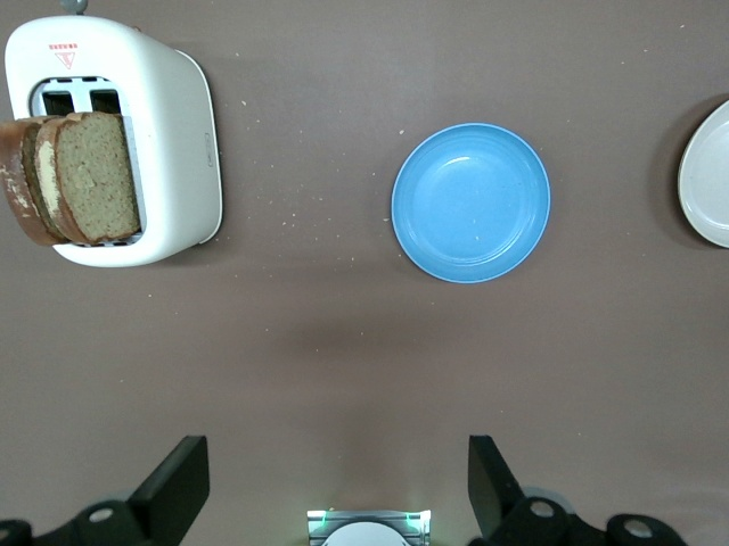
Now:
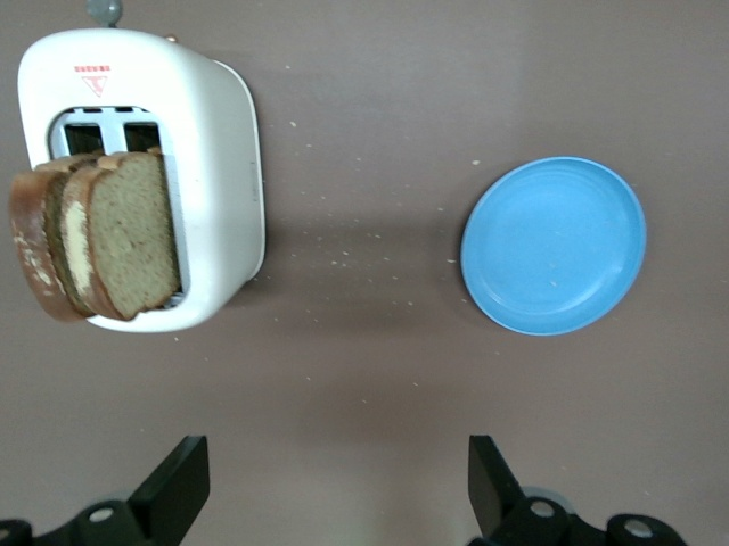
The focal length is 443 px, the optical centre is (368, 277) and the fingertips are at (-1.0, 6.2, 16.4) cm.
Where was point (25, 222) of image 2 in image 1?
[7, 157]
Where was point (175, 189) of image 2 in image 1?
[132, 143]
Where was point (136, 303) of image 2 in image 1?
[98, 230]
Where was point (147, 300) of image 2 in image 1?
[109, 231]
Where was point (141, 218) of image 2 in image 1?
[103, 163]
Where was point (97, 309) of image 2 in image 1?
[65, 231]
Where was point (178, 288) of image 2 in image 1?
[138, 229]
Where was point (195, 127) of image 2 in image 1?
[146, 93]
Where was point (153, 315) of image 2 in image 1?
[117, 250]
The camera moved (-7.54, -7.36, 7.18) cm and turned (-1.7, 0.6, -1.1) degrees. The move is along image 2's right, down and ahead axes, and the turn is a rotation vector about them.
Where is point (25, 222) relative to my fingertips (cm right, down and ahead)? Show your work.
Same point in image 1: (7, 157)
Lens distortion: small
Corrected for the turn = (7, 157) rotated by (1.7, -0.6, 1.1) degrees = (-1, 135)
Shift in y = 135 - 222 = -87 px
Pixels from centre = 135 - 277 = -142 px
Depth = (focal length * move down - pixels from centre * move ahead) / shift = (443 * (-7.36) - (-142) * 7.18) / (-87) = (-3260.48 - (-1019.56)) / (-87) = -2240.92 / (-87) = 25.8 cm
Right of the camera: about -20.2 cm
Down from the camera: about -3.2 cm
From the fingertips = (right, down, depth) - fingertips = (-20.2, -3.2, 25.8) - (-1.0, 6.2, 16.4) = (-19.2, -9.4, 9.4) cm
Between the fingers? no
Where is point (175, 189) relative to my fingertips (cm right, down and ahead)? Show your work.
Same point in image 1: (132, 143)
Lens distortion: small
Corrected for the turn = (132, 143) rotated by (1.7, -0.6, 1.1) degrees = (126, 123)
Shift in y = 123 - 189 = -66 px
Pixels from centre = 123 - 277 = -154 px
Depth = (focal length * move down - pixels from centre * move ahead) / shift = (443 * (-7.36) - (-154) * 7.18) / (-66) = (-3260.48 - (-1105.72)) / (-66) = -2154.76 / (-66) = 32.6 cm
Right of the camera: about -14.3 cm
Down from the camera: about -6.6 cm
From the fingertips = (right, down, depth) - fingertips = (-14.3, -6.6, 32.6) - (-1.0, 6.2, 16.4) = (-13.3, -12.8, 16.2) cm
Between the fingers? no
